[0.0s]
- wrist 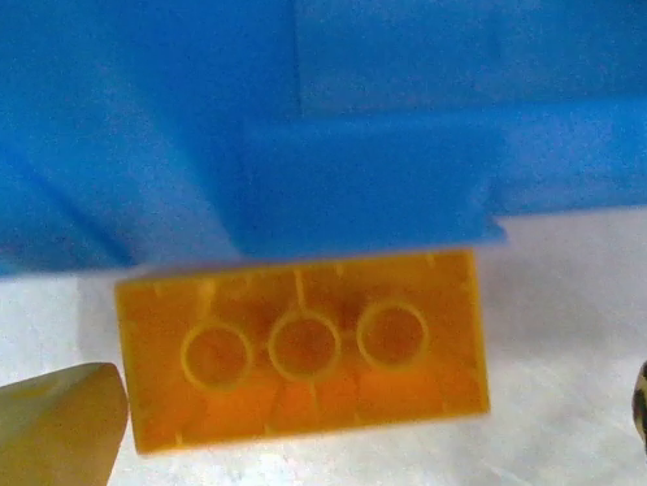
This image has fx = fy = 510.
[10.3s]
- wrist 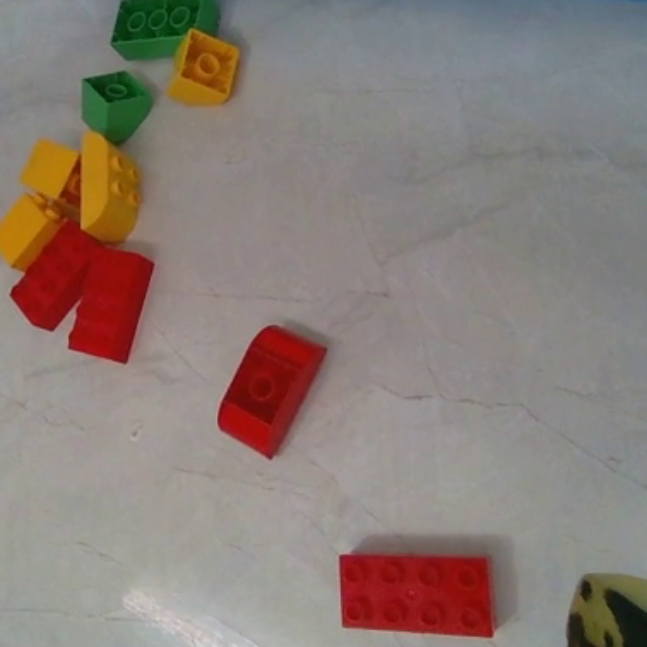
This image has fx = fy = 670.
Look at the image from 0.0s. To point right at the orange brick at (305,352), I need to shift 1.3 cm to the left and 0.6 cm up.
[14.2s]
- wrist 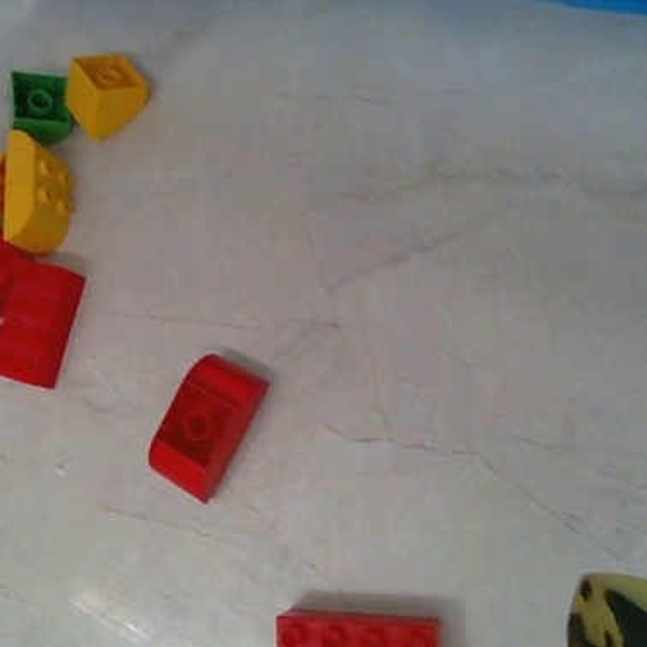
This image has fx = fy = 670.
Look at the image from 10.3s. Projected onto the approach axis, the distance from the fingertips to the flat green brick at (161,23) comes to 40.1 cm.
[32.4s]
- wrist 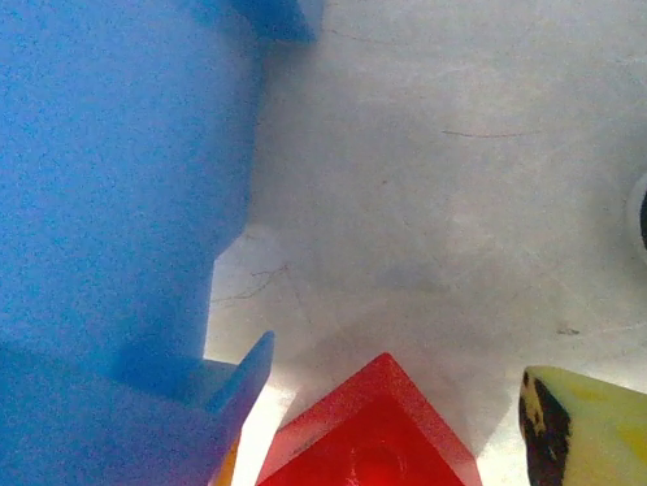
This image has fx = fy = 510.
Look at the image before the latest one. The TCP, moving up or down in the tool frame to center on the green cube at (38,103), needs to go 3.4 cm up.
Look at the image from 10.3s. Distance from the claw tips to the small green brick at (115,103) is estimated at 37.3 cm.
